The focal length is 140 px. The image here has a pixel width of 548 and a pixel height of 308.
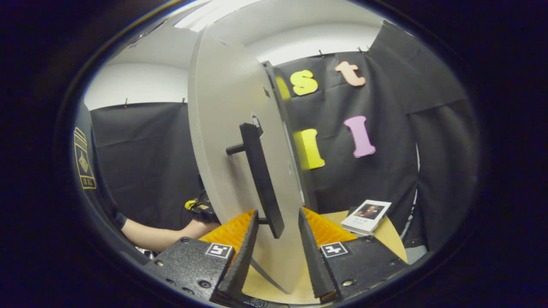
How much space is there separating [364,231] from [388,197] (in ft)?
1.894

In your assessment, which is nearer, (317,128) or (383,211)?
(383,211)

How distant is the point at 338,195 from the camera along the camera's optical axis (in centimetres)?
87.1

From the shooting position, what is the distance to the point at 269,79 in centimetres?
44.3

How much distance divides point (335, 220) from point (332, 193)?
248 mm

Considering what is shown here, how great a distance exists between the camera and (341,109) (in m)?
0.829

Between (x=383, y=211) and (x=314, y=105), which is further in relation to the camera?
(x=314, y=105)

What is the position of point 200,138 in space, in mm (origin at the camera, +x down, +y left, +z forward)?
(-21, 71, 116)

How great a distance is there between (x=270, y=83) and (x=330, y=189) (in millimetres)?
822

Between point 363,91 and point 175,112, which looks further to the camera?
point 175,112

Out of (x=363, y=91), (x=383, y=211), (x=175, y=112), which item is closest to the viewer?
(x=383, y=211)

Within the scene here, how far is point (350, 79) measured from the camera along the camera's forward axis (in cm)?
75.2

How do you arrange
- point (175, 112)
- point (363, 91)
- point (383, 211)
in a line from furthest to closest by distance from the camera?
point (175, 112)
point (363, 91)
point (383, 211)

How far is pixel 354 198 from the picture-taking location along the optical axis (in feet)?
2.717

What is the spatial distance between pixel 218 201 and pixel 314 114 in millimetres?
950

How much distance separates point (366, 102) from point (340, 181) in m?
0.662

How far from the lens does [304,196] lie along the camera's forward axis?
17.99 inches

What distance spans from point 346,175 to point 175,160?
49.27 inches

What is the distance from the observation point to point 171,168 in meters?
0.815

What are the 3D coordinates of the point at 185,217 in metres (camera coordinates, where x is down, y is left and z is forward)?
(0.497, 0.657, 0.756)

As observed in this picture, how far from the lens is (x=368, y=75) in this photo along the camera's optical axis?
68.1cm

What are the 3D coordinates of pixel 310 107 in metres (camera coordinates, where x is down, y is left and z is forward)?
(-0.417, -0.254, 0.922)

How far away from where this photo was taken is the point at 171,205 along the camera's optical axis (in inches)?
28.98
